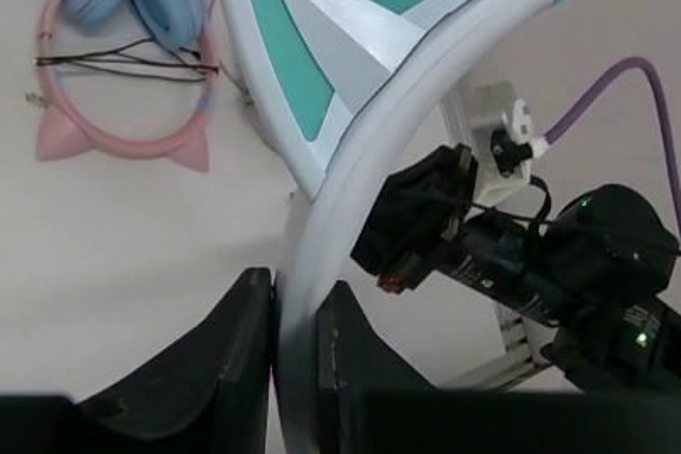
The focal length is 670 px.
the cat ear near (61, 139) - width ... 0.038 m
